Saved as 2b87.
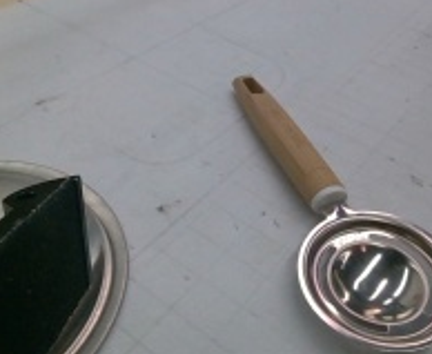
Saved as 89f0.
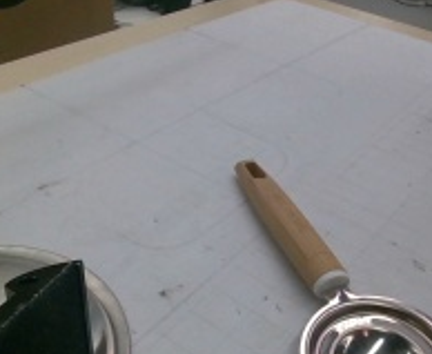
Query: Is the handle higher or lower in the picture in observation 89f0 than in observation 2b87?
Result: lower
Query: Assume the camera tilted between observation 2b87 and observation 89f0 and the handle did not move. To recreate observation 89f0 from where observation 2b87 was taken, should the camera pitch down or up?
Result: up
